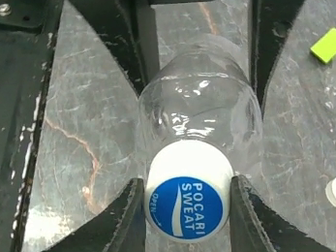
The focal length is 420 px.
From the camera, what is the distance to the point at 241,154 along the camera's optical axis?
172 mm

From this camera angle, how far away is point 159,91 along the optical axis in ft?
0.605

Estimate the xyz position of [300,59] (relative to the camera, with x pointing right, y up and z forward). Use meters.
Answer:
(0.154, 0.077, 0.477)

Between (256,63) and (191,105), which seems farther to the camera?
(256,63)

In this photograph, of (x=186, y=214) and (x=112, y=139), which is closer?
(x=186, y=214)

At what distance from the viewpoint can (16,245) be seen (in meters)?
0.320

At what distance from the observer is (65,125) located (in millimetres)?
375

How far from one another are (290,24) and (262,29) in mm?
12

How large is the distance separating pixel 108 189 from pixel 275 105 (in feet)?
0.647

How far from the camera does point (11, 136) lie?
0.360 m

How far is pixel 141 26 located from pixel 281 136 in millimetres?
257

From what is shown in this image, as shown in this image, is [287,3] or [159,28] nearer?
[287,3]

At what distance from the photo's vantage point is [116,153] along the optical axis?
0.372 metres

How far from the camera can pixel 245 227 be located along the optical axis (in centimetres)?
10.0

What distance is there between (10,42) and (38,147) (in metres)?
0.112

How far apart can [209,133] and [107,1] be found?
0.218 feet

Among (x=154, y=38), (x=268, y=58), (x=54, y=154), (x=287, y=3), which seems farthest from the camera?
(x=54, y=154)

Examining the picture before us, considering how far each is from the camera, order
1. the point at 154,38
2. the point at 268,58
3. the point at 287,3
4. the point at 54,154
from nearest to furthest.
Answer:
1. the point at 287,3
2. the point at 268,58
3. the point at 154,38
4. the point at 54,154

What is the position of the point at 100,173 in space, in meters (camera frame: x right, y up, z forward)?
(-0.057, -0.041, 0.360)

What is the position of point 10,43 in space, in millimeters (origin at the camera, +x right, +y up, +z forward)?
(-147, 77, 402)

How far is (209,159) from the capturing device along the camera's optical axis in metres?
0.138

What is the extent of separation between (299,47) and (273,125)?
0.401ft

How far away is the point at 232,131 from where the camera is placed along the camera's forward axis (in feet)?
0.557
